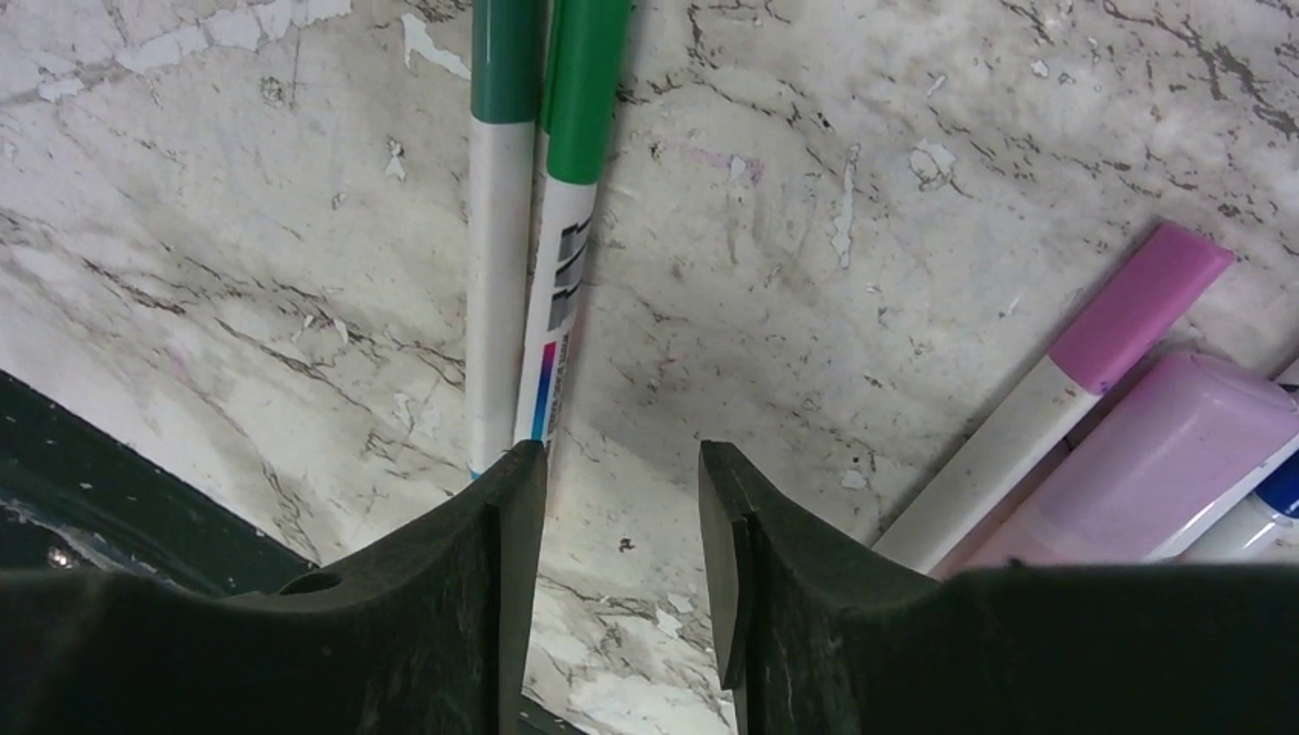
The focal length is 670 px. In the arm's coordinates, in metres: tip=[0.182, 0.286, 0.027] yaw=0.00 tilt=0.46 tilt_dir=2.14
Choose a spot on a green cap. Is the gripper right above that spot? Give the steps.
Green cap: at (584, 98)
Spot straight below the gripper: (641, 417)
Offset right in the picture ≈ -0.007 m
Offset up in the picture ≈ 0.074 m
Picture right, in the arm's axes = (cos(yaw), sin(yaw)) = (cos(0.00), sin(0.00)) = (1.000, 0.000)
Picture up, in the arm's axes = (-sin(yaw), cos(yaw)) = (0.000, 1.000)
Move = offset right * picture right + offset up * picture up = -0.007 * (1.000, 0.000) + 0.074 * (0.000, 1.000) = (-0.007, 0.074) m
Target = tip + move = (0.182, 0.286) + (-0.007, 0.074) = (0.175, 0.360) m
Length of the move = sqrt((-0.007)^2 + 0.074^2) = 0.074 m
Lined up (within 0.02 m)? 0.074 >= 0.02, so no
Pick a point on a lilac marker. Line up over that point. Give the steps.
Lilac marker: at (1178, 261)
Spot straight below the gripper: (641, 417)
Offset right in the picture ≈ 0.096 m
Offset up in the picture ≈ 0.051 m
Picture right, in the arm's axes = (cos(yaw), sin(yaw)) = (cos(0.00), sin(0.00)) = (1.000, 0.000)
Picture up, in the arm's axes = (-sin(yaw), cos(yaw)) = (0.000, 1.000)
Move = offset right * picture right + offset up * picture up = 0.096 * (1.000, 0.000) + 0.051 * (0.000, 1.000) = (0.096, 0.051) m
Target = tip + move = (0.182, 0.286) + (0.096, 0.051) = (0.278, 0.337) m
Length of the move = sqrt(0.096^2 + 0.051^2) = 0.109 m
Already lined up (within 0.02 m)? 0.109 >= 0.02, so no
